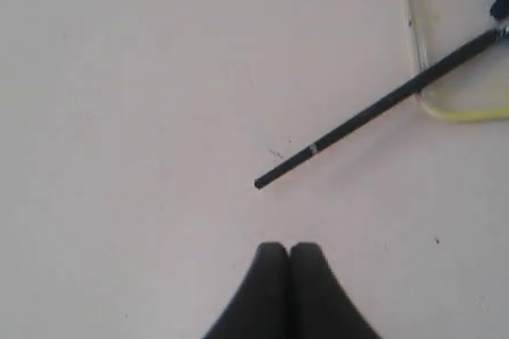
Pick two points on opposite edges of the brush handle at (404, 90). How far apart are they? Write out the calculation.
Physical size ~ 25.0 cm
Edge pixels: (255, 183), (502, 30)
Size in the image = sqrt((502 - 255)**2 + (183 - 30)**2) = 291 px
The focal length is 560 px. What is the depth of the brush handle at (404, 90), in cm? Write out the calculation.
Distance = focal length * physical size / size in the image = 560 * 25.0 / 291 = 48.1 cm
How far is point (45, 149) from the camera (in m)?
0.53
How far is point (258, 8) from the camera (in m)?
0.54
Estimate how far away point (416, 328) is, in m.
0.42
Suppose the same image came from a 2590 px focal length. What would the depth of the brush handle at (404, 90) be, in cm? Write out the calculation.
Distance = focal length * physical size / size in the image = 2590 * 25.0 / 291 = 222.5 cm
